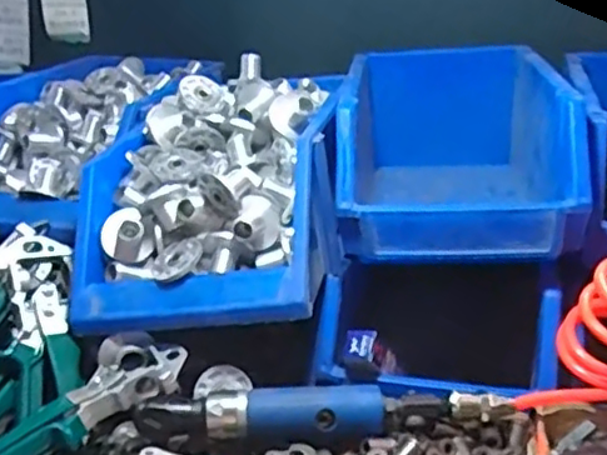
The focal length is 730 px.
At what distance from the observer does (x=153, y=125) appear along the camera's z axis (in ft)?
2.200

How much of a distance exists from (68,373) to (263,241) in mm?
183

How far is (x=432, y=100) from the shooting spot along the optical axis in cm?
87.7

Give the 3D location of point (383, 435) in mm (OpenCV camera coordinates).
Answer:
(58, 150, 524)

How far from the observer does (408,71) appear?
0.864 metres

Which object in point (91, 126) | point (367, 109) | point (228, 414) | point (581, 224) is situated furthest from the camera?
point (367, 109)

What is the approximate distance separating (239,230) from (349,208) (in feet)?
0.294

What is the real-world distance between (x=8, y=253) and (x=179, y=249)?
14.3 cm

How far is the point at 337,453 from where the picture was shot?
52.1 centimetres

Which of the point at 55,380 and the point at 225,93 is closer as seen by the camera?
the point at 55,380

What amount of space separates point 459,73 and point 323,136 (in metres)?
0.319

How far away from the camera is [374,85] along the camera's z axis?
2.854 feet

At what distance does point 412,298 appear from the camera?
3.645ft

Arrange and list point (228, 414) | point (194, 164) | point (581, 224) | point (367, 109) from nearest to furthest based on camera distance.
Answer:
1. point (228, 414)
2. point (581, 224)
3. point (194, 164)
4. point (367, 109)

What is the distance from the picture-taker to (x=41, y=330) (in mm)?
583

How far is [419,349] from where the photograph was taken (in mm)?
1133

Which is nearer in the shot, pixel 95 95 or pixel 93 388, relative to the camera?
pixel 93 388

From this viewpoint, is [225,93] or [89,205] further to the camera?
[225,93]

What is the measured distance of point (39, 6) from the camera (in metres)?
1.040

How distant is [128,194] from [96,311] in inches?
4.14

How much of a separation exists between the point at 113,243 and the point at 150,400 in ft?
0.484

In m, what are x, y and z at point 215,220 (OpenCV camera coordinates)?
(-0.072, -0.006, 0.599)

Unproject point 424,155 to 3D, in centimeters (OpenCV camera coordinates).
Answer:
(15.1, -8.9, 90.5)
